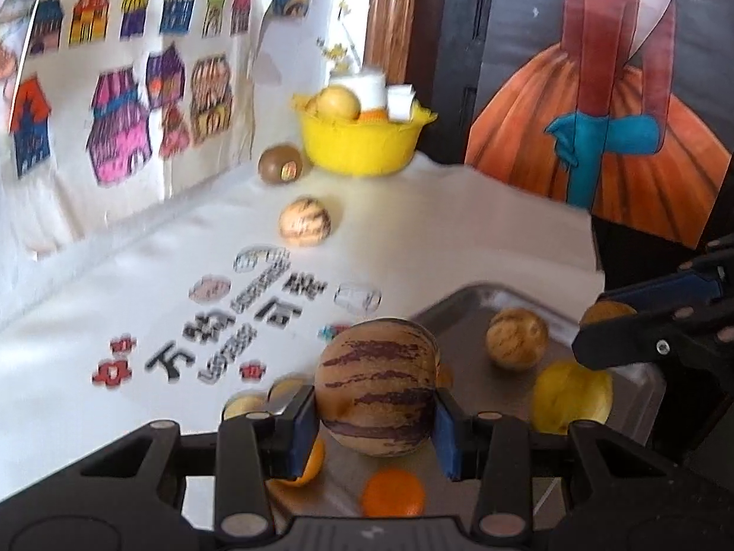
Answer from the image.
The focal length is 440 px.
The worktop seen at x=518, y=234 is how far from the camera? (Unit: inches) Approximately 21 inches.
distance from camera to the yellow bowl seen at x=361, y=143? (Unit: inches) Somewhere near 23 inches.
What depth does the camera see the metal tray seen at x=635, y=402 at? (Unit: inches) Close to 12 inches.
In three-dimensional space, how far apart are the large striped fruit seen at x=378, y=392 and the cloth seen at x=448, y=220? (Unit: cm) It's about 45 centimetres.
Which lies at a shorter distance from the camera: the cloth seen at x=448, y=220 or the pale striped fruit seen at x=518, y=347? The pale striped fruit is the nearer one.
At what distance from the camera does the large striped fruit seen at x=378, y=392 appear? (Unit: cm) Close to 13 centimetres.
